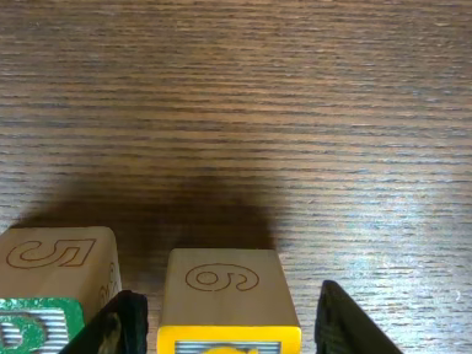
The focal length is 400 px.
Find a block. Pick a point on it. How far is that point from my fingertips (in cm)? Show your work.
Where the fingertips would meet: pixel (212, 311), depth ≈ 9.5 cm
Block: pixel (229, 341), depth ≈ 8.2 cm
Ahead = object depth - fingertip depth = 8.2 - 9.5 = -1.3 cm
Right of the fingertips ≈ 0.3 cm
Down from the fingertips ≈ 0.2 cm
Straight-line distance = √(ahead² + right² + down²) = √((-1.3)² + 0.3² + 0.2²) = 1.3 cm
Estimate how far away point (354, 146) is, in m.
0.10
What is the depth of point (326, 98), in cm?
9.7
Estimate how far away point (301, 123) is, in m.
0.10
